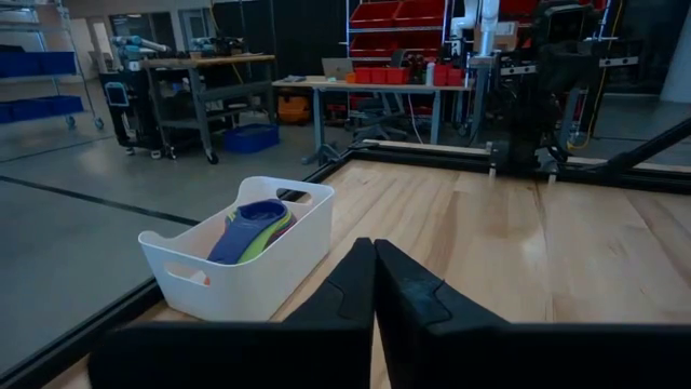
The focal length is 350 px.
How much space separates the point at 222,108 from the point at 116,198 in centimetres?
161.6

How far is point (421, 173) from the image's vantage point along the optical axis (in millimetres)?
711

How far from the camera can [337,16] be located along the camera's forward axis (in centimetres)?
392.9

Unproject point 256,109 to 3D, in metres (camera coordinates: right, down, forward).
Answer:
(-1.133, -1.090, 4.331)

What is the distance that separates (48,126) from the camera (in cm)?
533.4

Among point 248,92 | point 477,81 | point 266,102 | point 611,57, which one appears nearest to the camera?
point 611,57

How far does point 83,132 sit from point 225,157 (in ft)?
9.177

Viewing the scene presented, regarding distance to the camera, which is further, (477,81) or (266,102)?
(266,102)

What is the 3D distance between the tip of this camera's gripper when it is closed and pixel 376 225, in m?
0.404

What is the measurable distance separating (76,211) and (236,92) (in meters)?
1.838

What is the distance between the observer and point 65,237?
229.1 cm

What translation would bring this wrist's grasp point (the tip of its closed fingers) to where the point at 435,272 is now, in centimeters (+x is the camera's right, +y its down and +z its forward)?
(9.1, 6.7, 29.2)

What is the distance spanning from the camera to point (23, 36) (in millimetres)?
4548

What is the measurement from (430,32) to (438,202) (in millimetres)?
3575

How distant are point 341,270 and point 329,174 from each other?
2.169 ft

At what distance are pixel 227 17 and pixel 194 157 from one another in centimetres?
179.6

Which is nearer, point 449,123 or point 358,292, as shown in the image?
point 358,292

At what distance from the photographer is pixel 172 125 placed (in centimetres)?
360.3

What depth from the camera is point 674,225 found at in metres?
0.479

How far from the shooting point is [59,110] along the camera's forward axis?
485.8 centimetres

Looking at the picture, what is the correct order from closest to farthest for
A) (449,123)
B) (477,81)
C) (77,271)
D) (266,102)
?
(77,271) → (477,81) → (449,123) → (266,102)

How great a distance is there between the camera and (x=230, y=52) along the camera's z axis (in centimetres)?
387.0

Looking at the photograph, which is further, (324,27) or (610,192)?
(324,27)

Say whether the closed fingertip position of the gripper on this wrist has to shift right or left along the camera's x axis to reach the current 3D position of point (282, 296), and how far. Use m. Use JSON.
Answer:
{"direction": "left", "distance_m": 0.076}

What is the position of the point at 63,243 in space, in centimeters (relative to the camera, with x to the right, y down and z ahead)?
(-181.3, 29.3, 220.3)

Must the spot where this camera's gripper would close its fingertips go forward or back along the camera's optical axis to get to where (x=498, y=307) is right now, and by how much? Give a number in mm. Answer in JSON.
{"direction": "forward", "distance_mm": 237}

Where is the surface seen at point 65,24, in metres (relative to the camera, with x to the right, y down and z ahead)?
(-3.796, -2.328, 4.651)
